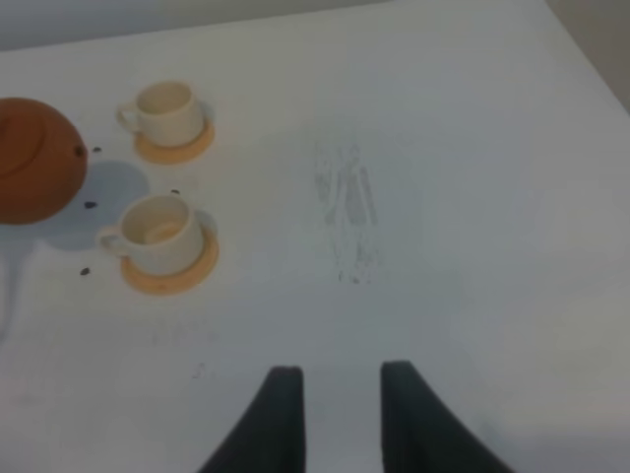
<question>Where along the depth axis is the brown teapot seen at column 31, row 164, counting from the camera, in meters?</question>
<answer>around 0.344 m</answer>
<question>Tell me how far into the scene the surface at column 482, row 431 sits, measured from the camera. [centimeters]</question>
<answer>around 33.8 cm</answer>
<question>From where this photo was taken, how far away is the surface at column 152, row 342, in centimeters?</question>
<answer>around 39.6 cm</answer>
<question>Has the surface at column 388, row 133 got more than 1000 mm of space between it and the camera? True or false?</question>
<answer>false</answer>
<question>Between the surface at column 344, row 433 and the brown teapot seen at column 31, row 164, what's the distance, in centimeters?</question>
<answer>around 23.7 cm</answer>
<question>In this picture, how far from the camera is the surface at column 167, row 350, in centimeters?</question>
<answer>around 39.1 cm</answer>
